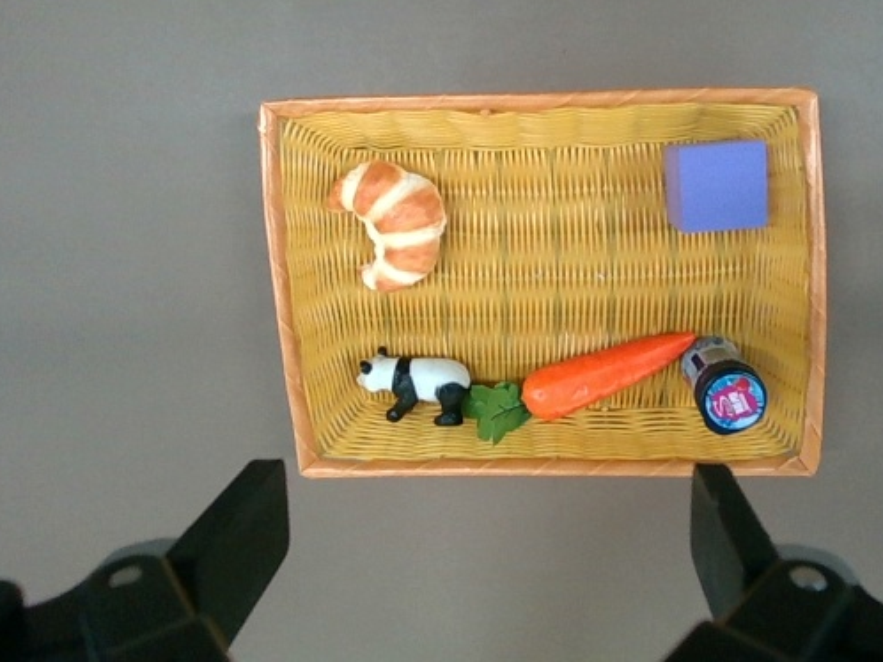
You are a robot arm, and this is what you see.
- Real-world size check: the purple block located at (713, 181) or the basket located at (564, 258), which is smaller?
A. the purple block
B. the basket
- A.
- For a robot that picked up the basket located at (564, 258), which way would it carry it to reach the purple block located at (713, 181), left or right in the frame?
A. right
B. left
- A.
